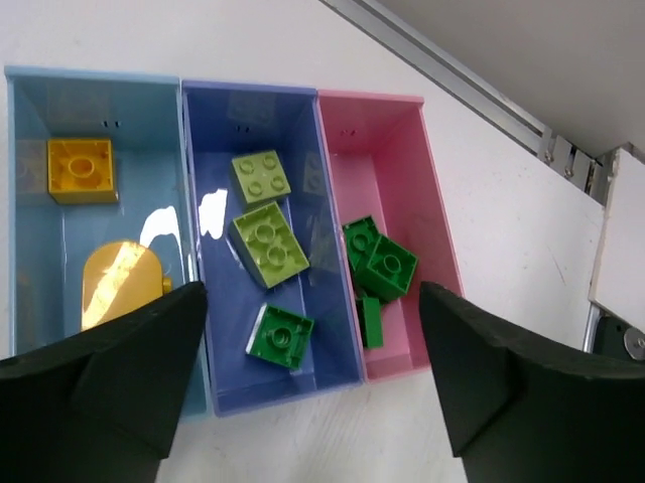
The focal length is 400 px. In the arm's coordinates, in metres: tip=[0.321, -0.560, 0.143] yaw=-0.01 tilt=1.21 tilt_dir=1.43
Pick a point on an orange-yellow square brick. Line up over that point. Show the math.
Orange-yellow square brick: pixel (79, 163)
Going straight down, the gripper lands at: (260, 320)
Offset right in the picture ≈ -0.110 m
Offset up in the picture ≈ 0.083 m
Picture right, in the arm's axes = (cos(yaw), sin(yaw)) = (cos(-0.01), sin(-0.01)) = (1.000, -0.010)
Picture up, in the arm's axes = (-sin(yaw), cos(yaw)) = (0.010, 1.000)
Move = offset right · picture right + offset up · picture up = -0.110 · (1.000, -0.010) + 0.083 · (0.010, 1.000) = (-0.109, 0.084) m
New position = tip + move = (0.321, -0.560) + (-0.109, 0.084) = (0.212, -0.476) m
Distance to move = √((-0.109)² + 0.084²) = 0.138 m
Already lined up (within 0.02 m)? 0.138 ≥ 0.02, so no
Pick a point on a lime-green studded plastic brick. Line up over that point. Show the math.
Lime-green studded plastic brick: pixel (265, 242)
Going straight down, the gripper lands at: (260, 320)
Offset right in the picture ≈ -0.001 m
Offset up in the picture ≈ 0.047 m
Picture right, in the arm's axes = (cos(yaw), sin(yaw)) = (cos(-0.01), sin(-0.01)) = (1.000, -0.010)
Picture up, in the arm's axes = (-sin(yaw), cos(yaw)) = (0.010, 1.000)
Move = offset right · picture right + offset up · picture up = -0.001 · (1.000, -0.010) + 0.047 · (0.010, 1.000) = (-0.001, 0.047) m
New position = tip + move = (0.321, -0.560) + (-0.001, 0.047) = (0.320, -0.513) m
Distance to move = √((-0.001)² + 0.047²) = 0.047 m
Already lined up (within 0.02 m)? 0.047 ≥ 0.02, so no
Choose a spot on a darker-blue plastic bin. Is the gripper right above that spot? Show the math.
Darker-blue plastic bin: pixel (232, 120)
Going straight down, the gripper lands at: (260, 320)
Offset right in the picture ≈ -0.028 m
Offset up in the picture ≈ 0.115 m
Picture right, in the arm's axes = (cos(yaw), sin(yaw)) = (cos(-0.01), sin(-0.01)) = (1.000, -0.010)
Picture up, in the arm's axes = (-sin(yaw), cos(yaw)) = (0.010, 1.000)
Move = offset right · picture right + offset up · picture up = -0.028 · (1.000, -0.010) + 0.115 · (0.010, 1.000) = (-0.027, 0.115) m
New position = tip + move = (0.321, -0.560) + (-0.027, 0.115) = (0.294, -0.445) m
Distance to move = √((-0.027)² + 0.115²) = 0.118 m
Lined up (within 0.02 m)? 0.118 ≥ 0.02, so no
